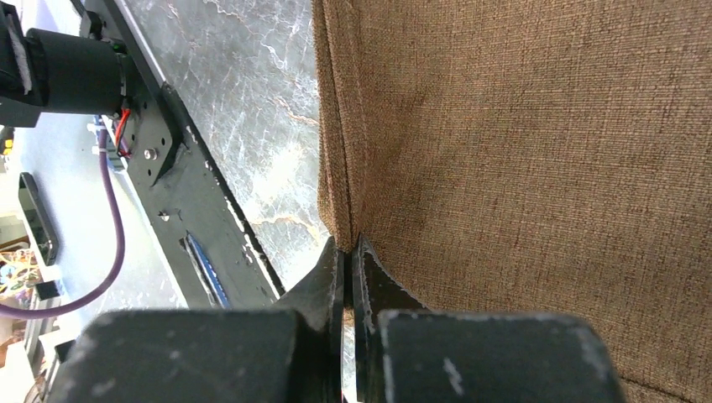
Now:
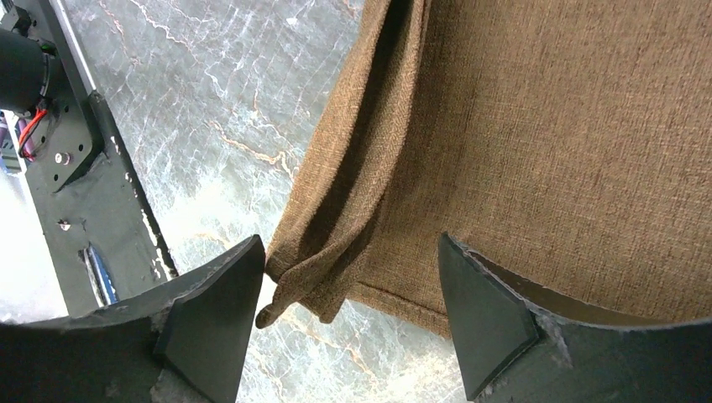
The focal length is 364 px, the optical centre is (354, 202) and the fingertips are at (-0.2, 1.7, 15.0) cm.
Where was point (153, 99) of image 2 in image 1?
[216, 82]
